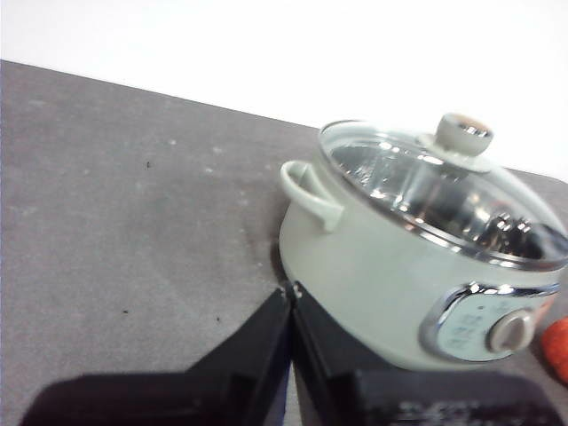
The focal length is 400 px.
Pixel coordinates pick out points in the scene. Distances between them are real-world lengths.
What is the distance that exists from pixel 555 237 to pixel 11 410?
0.445m

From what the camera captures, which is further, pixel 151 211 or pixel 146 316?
pixel 151 211

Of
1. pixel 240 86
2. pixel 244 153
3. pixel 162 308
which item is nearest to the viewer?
pixel 162 308

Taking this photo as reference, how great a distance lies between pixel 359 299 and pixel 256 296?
111 millimetres

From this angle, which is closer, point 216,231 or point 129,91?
point 216,231

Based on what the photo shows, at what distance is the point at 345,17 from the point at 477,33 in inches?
11.25

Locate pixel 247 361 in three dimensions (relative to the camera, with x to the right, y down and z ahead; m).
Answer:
(-0.009, 0.030, 0.082)

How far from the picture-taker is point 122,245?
387mm

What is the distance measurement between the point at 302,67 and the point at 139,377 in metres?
0.807

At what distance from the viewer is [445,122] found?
34.8cm

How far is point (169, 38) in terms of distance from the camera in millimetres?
713

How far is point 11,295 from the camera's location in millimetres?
306

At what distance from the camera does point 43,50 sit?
0.673m

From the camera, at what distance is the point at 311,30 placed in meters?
0.762

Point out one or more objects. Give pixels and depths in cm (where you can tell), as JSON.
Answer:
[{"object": "pot", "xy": [391, 283], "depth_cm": 29.8}, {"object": "pumpkin", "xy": [557, 350]}, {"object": "glass lid", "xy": [443, 190]}, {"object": "dark table", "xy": [124, 204], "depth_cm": 44.1}]

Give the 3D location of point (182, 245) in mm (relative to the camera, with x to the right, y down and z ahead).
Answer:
(-111, 33, 413)

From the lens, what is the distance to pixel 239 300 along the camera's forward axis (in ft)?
1.220

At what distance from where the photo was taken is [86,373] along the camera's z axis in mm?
275
